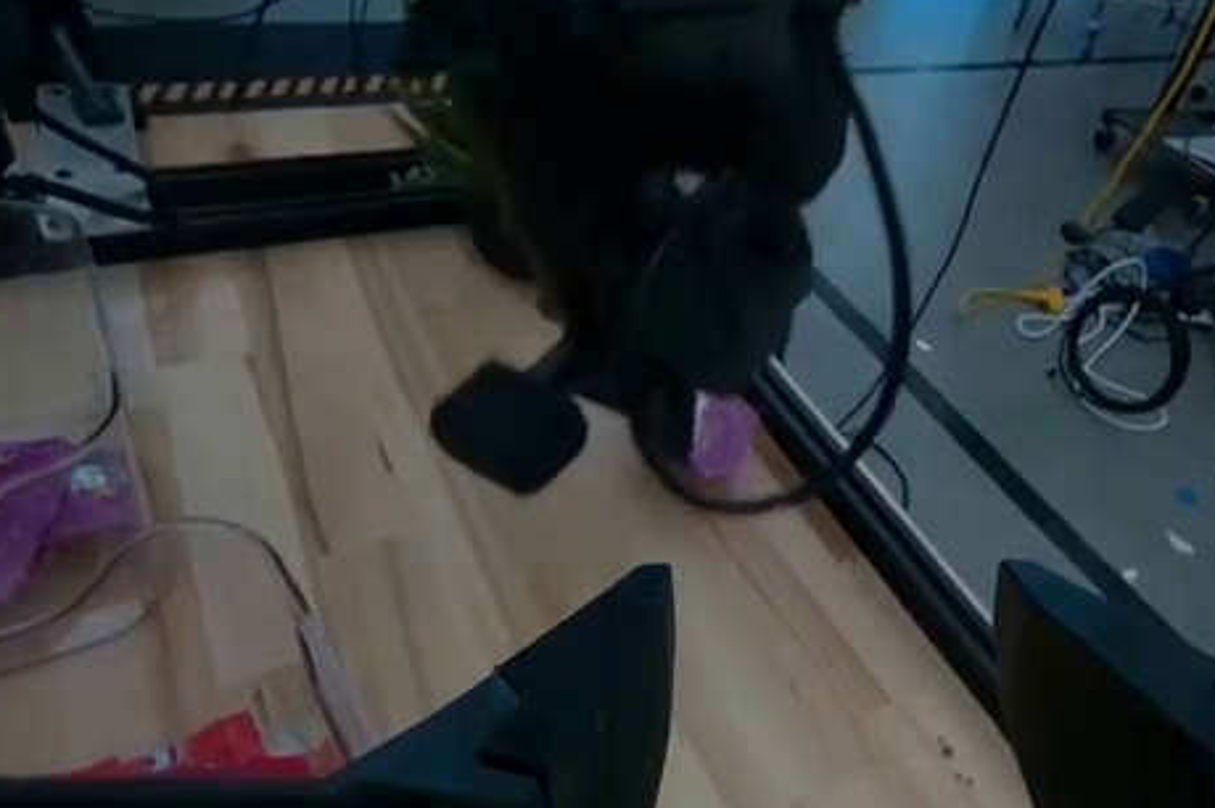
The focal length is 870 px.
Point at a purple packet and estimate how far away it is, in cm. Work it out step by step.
Position in the image: (96, 510)
Edges: (76, 464), (91, 531)
Span in pixels = √((91 - 76)² + (531 - 464)²) = 69 px
Actual span ≈ 3.1 cm
Distance = focal length × actual span / span in pixels = 870 × 3.1 / 69 = 39.1 cm
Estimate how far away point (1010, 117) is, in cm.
339.7
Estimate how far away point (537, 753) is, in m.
0.062
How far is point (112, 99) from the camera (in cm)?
57.5
